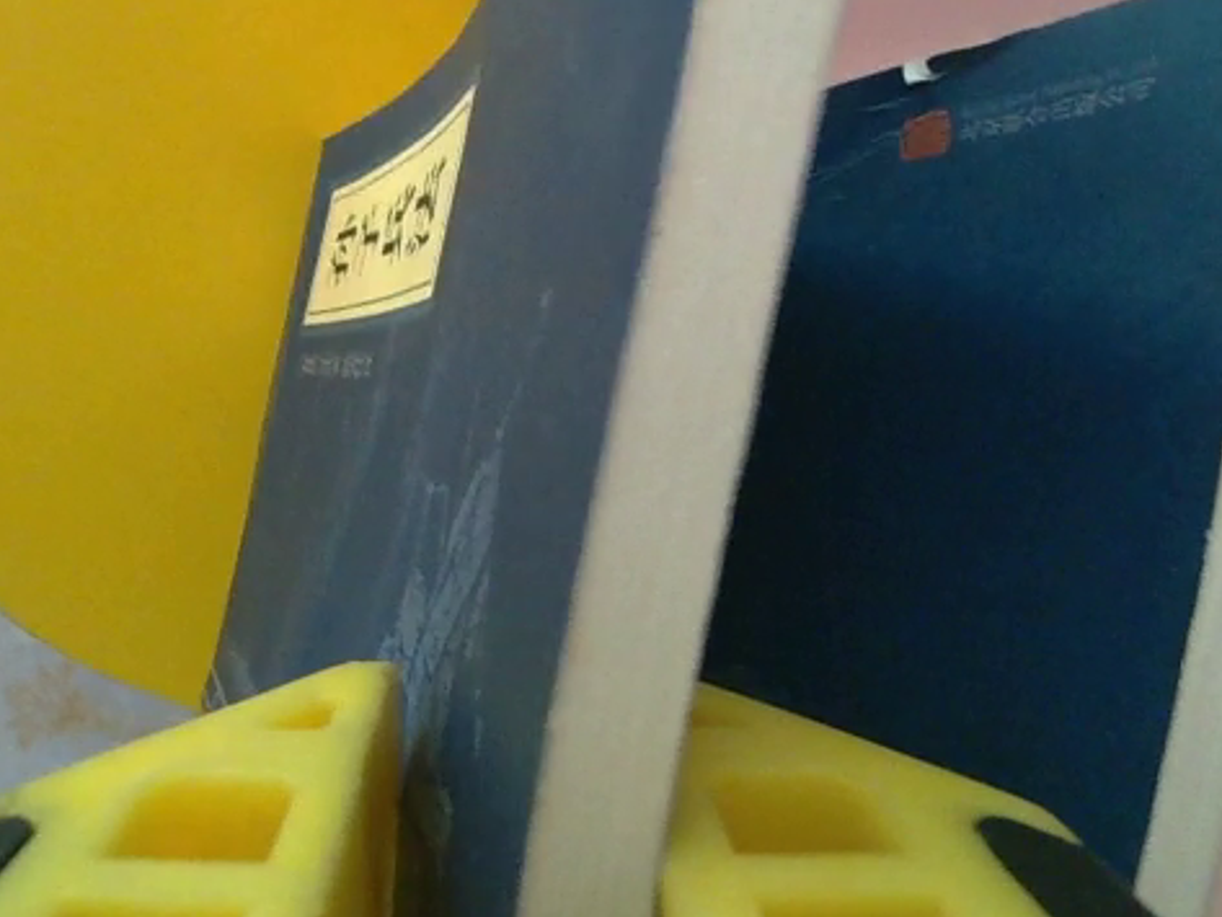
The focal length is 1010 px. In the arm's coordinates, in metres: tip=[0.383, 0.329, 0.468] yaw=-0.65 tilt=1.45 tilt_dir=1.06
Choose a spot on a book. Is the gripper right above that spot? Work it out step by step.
Book: pixel (546, 246)
Where the gripper would land: (500, 709)
Gap right in the image ≈ 0.036 m
Gap up in the image ≈ 0.011 m
Image right, in the arm's axes = (cos(yaw), sin(yaw)) = (cos(-0.65), sin(-0.65)) = (0.796, -0.605)
Image up, in the arm's axes = (-sin(yaw), cos(yaw)) = (0.605, 0.796)
Move = gap right · image right + gap up · image up = 0.036 · (0.796, -0.605) + 0.011 · (0.605, 0.796) = (0.035, -0.013) m
Goal = tip + move = (0.383, 0.329) + (0.035, -0.013) = (0.418, 0.316) m
Length of the move = √(0.035² + (-0.013)²) = 0.037 m
Lined up (within 0.02 m)? 0.037 ≥ 0.02, so no
